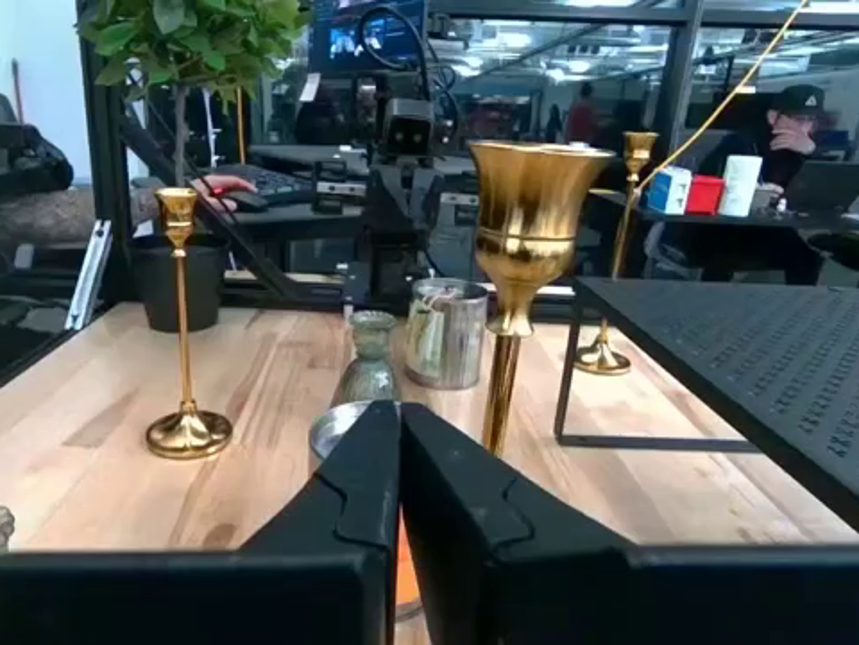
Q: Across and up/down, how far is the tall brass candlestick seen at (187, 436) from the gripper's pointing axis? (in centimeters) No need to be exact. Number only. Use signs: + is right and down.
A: (-14, 18)
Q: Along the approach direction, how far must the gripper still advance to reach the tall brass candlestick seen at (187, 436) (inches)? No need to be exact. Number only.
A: 12
